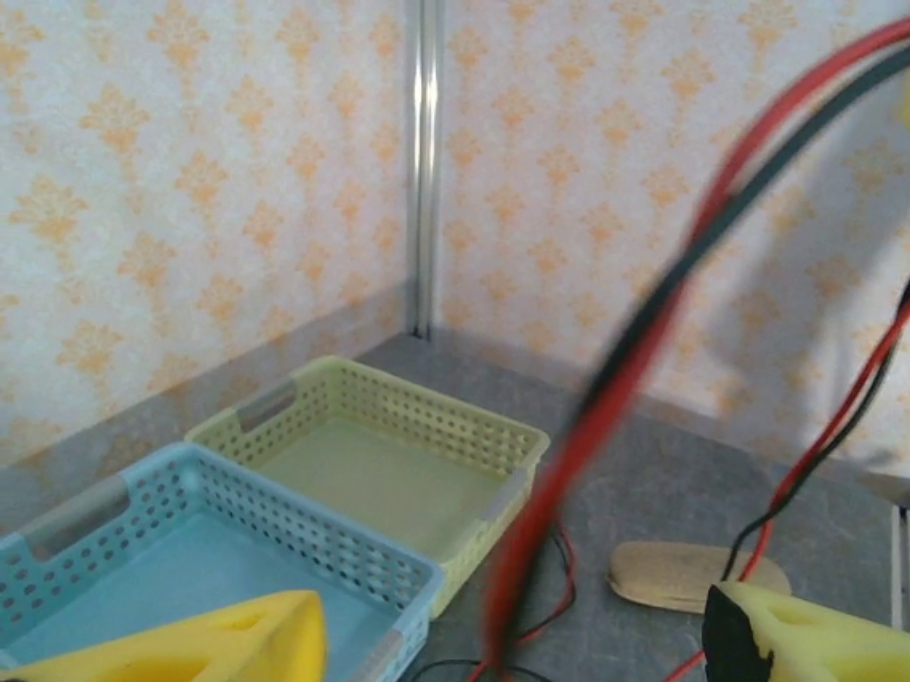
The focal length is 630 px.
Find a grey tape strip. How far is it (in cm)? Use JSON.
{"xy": [273, 401], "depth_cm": 67.0}
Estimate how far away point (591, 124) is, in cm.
77.4
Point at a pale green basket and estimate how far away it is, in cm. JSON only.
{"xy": [433, 471], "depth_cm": 69.7}
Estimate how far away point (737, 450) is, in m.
0.789
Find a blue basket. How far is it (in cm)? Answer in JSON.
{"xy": [183, 535], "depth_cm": 58.2}
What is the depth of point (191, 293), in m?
0.637
